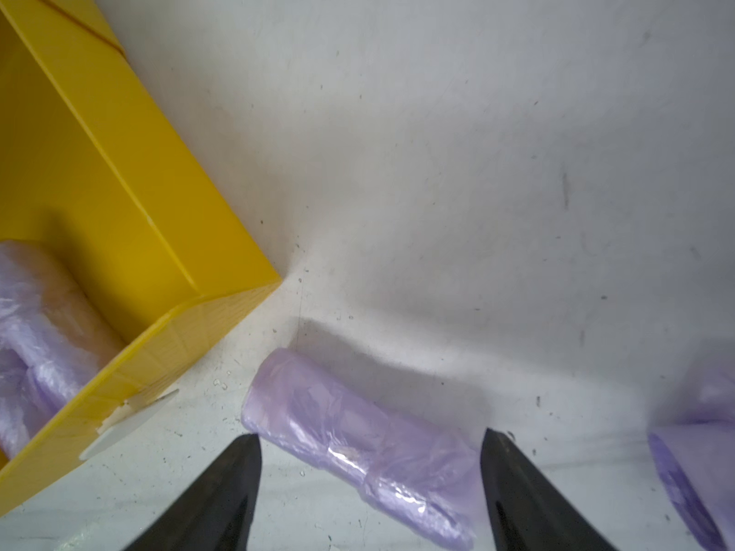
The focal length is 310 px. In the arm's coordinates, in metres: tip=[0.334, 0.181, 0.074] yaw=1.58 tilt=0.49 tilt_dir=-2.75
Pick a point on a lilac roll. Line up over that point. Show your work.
Lilac roll: pixel (409, 463)
Going straight down, the gripper lands at: (394, 387)
Offset right in the image: about 0.010 m
Offset up in the image: about -0.016 m
Image right, in the arm's axes = (cos(yaw), sin(yaw)) = (cos(1.58), sin(1.58)) = (-0.009, 1.000)
Image up, in the arm's axes = (-sin(yaw), cos(yaw)) = (-1.000, -0.009)
Move = offset right * image right + offset up * image up = 0.010 * (-0.009, 1.000) + (-0.016) * (-1.000, -0.009) = (0.016, 0.010) m
Goal = tip + move = (0.334, 0.181) + (0.016, 0.010) = (0.350, 0.191) m
Distance to move = sqrt(0.016^2 + 0.010^2) = 0.019 m
Lined up before the move (within 0.02 m)? 0.019 < 0.02, so yes
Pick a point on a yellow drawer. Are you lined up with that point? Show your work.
Yellow drawer: pixel (69, 167)
Going straight down, the gripper lands at: (394, 387)
Offset right in the image: about -0.189 m
Offset up in the image: about 0.108 m
Image right, in the arm's axes = (cos(yaw), sin(yaw)) = (cos(1.58), sin(1.58)) = (-0.009, 1.000)
Image up, in the arm's axes = (-sin(yaw), cos(yaw)) = (-1.000, -0.009)
Move = offset right * image right + offset up * image up = -0.189 * (-0.009, 1.000) + 0.108 * (-1.000, -0.009) = (-0.106, -0.190) m
Goal = tip + move = (0.334, 0.181) + (-0.106, -0.190) = (0.228, -0.009) m
Distance to move = sqrt((-0.106)^2 + (-0.190)^2) = 0.218 m
Lined up (within 0.02 m)? 0.218 >= 0.02, so no
